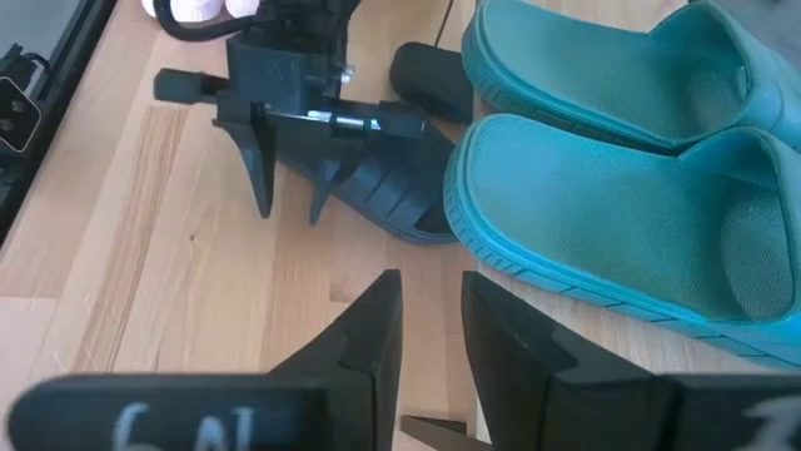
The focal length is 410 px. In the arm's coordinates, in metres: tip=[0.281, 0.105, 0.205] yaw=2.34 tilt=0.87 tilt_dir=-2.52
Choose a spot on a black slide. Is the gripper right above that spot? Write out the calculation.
Black slide: at (377, 188)
Going straight down, the gripper lands at: (363, 392)
Gap right in the image ≈ -0.001 m
Gap up in the image ≈ 0.141 m
Image right, in the arm's axes = (cos(yaw), sin(yaw)) = (cos(2.34), sin(2.34)) = (-0.696, 0.718)
Image up, in the arm's axes = (-sin(yaw), cos(yaw)) = (-0.718, -0.696)
Move = gap right × image right + gap up × image up = -0.001 × (-0.696, 0.718) + 0.141 × (-0.718, -0.696) = (-0.101, -0.099) m
Goal = tip + move = (0.281, 0.105) + (-0.101, -0.099) = (0.180, 0.006) m
Length of the move = √((-0.101)² + (-0.099)²) = 0.141 m
Lined up (within 0.02 m)? 0.141 ≥ 0.02, so no
